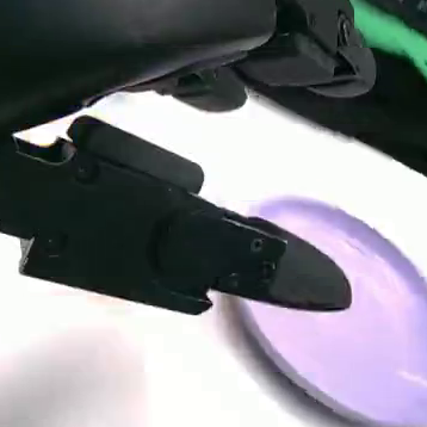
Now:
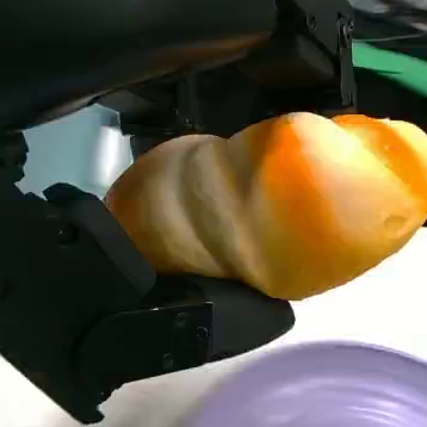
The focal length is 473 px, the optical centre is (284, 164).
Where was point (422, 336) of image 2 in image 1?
[345, 210]
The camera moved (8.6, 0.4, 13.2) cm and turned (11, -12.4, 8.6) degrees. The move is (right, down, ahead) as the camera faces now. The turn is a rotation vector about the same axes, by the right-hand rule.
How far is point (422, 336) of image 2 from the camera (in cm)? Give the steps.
Match in image 1: (345, 210)
Lens distortion: small
Without the rotation = (345, 210) rotated by (-11, 12.4, -8.6) degrees = (472, 291)
Disparity in x = 472 − 422 = 50 px
Pixels from centre = 472 − 284 = 188 px
Depth = (focal length × move right − pixels from centre × move ahead) ÷ disparity = (473 × 8.6 − 188 × 13.2) ÷ 50 = (4067.8 − 2481.6) ÷ 50 = 1586.2 ÷ 50 = 31.7 cm
